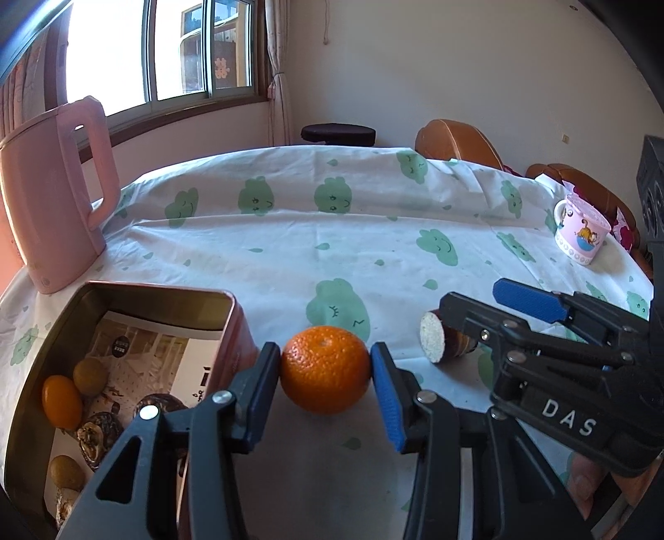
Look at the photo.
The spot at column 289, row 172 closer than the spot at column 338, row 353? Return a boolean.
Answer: False
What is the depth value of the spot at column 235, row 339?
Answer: 11.7 centimetres.
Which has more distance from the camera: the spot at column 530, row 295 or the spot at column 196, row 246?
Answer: The spot at column 196, row 246.
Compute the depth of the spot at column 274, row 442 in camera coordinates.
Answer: 11.4 centimetres.
